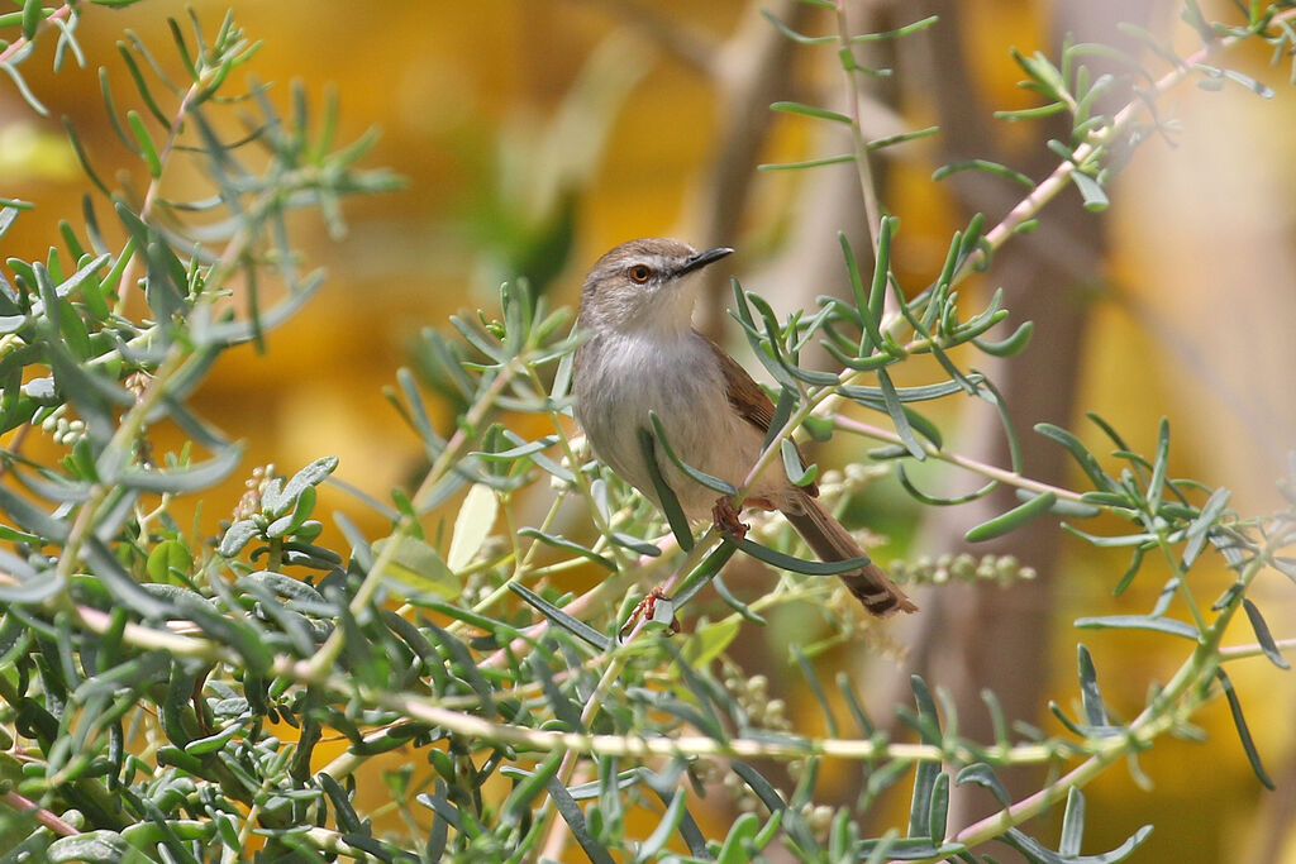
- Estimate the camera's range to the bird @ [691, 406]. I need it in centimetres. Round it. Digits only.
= 34
